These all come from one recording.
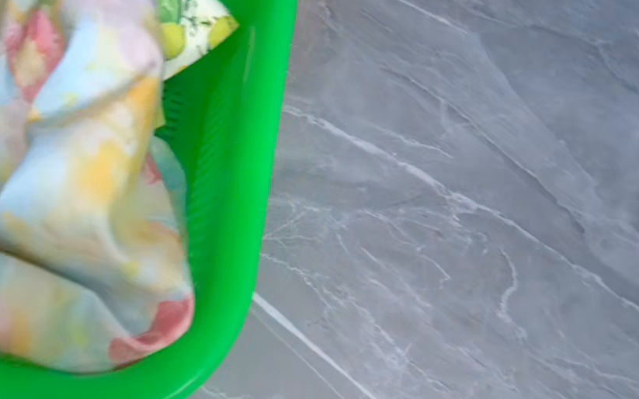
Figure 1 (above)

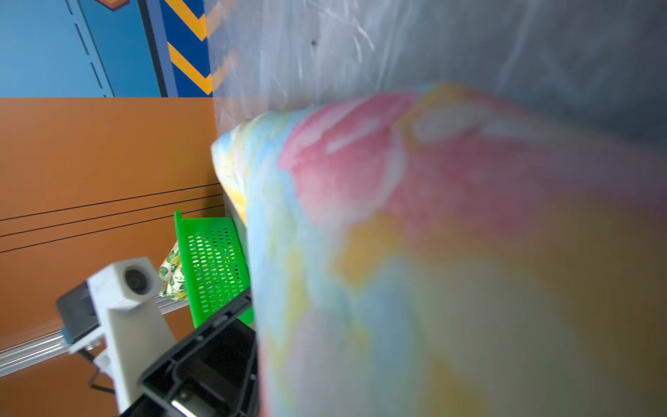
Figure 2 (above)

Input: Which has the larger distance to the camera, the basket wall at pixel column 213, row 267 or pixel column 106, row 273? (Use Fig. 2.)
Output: The basket wall at pixel column 213, row 267.
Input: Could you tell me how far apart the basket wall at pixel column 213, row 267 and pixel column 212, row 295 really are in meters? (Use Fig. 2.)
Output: 0.045 metres.
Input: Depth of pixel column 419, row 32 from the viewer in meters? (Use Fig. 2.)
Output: 0.066 metres.
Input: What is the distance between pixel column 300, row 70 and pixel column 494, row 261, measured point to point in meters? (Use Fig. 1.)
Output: 0.162 metres.
